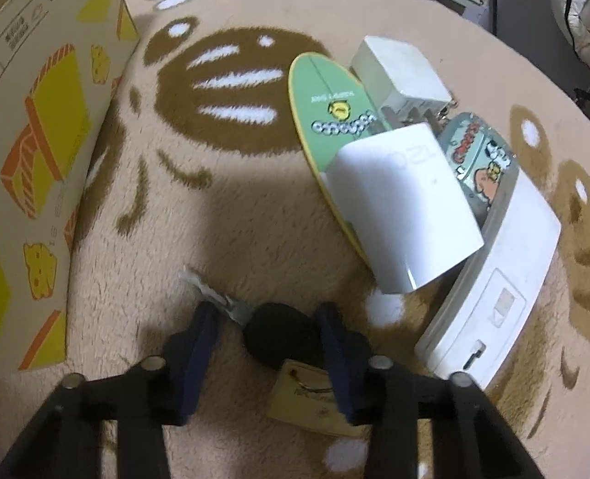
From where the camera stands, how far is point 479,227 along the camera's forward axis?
4.79 inches

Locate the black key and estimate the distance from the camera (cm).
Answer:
(277, 334), 11.0 cm

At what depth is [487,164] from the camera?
0.399ft

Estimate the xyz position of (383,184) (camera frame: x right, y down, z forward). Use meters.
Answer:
(0.035, -0.021, 0.106)

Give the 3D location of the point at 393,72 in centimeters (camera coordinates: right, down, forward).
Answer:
(5.6, -9.0, 12.8)

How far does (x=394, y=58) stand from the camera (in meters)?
0.133

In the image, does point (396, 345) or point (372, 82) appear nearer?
point (396, 345)

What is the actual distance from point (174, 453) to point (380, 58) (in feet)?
0.753

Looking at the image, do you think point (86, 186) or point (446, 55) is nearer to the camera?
point (86, 186)

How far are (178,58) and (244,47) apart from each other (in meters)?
0.046

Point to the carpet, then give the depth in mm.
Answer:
(185,217), 128 mm

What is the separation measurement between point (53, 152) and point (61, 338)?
0.323ft

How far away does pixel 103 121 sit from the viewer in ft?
0.463

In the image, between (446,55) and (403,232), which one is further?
(446,55)

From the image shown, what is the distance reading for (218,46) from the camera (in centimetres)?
15.7

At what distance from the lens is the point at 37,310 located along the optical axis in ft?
0.294

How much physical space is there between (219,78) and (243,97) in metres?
0.024

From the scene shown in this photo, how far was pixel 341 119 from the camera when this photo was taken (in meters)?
0.142

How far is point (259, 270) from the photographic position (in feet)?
0.405
